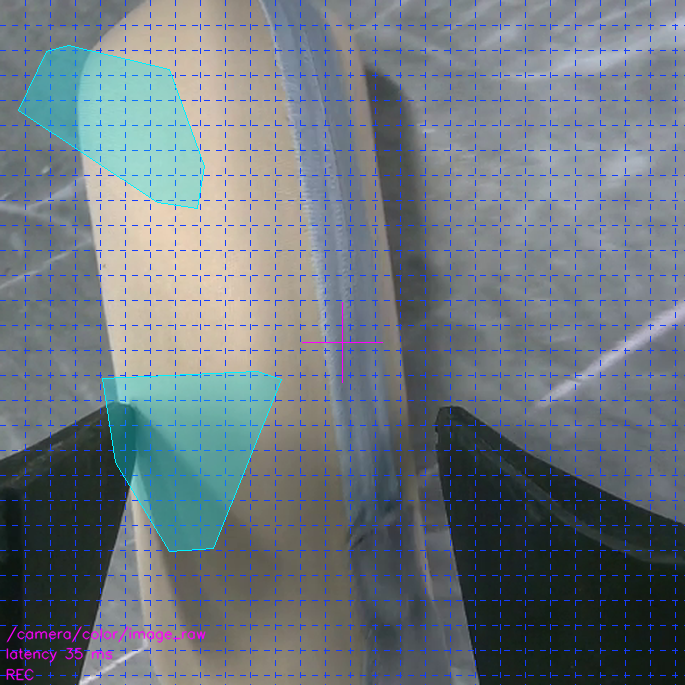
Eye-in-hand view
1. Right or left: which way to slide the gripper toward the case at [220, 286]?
Left
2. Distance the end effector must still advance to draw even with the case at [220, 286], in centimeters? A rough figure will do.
1 cm
